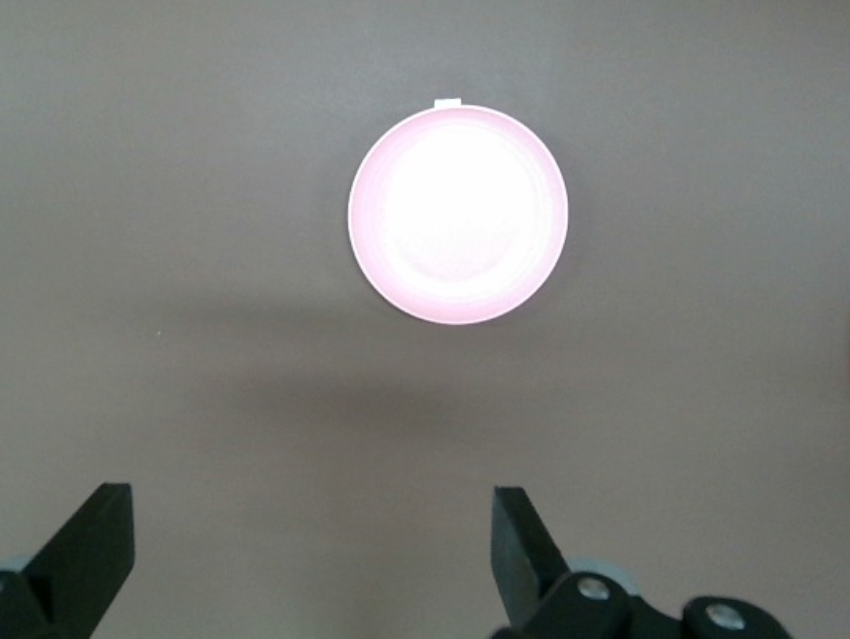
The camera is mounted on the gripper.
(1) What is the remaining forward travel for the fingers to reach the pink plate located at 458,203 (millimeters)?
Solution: 410 millimeters.
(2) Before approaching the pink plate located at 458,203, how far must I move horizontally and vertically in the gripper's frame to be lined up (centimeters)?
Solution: 10.8 centimeters to the right / 8.8 centimeters up.
